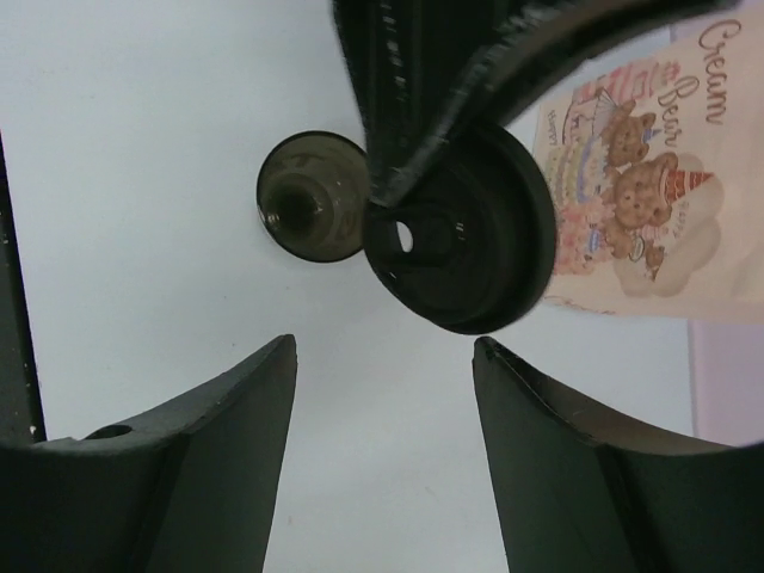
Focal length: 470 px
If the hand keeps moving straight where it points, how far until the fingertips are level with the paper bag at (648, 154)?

Estimated 9.1 in.

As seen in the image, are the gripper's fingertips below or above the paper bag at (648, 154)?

The gripper's fingertips appear below the paper bag at (648, 154) in the image.

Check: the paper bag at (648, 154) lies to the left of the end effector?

No.

